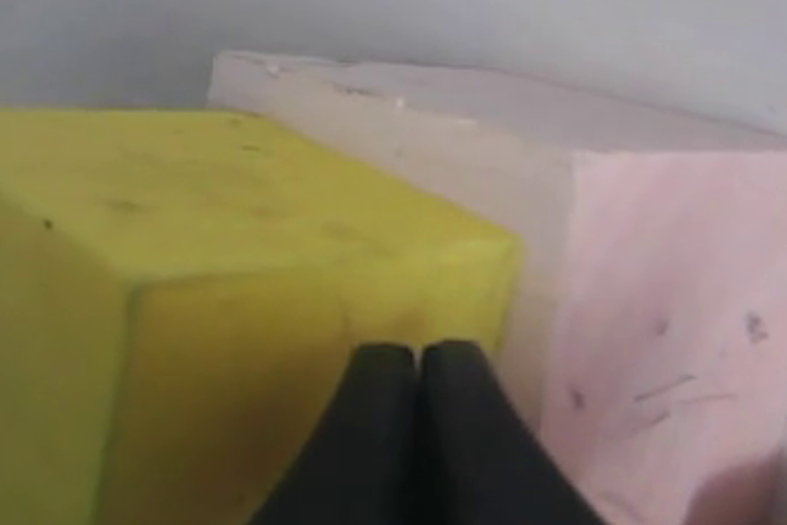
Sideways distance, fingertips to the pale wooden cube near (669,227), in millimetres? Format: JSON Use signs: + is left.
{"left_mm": -37}
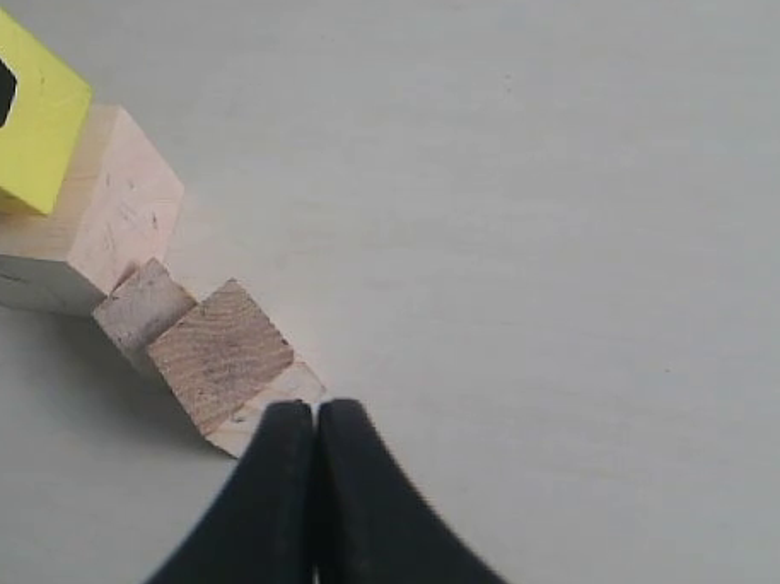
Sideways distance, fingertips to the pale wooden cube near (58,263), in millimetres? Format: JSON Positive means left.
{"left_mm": 102}
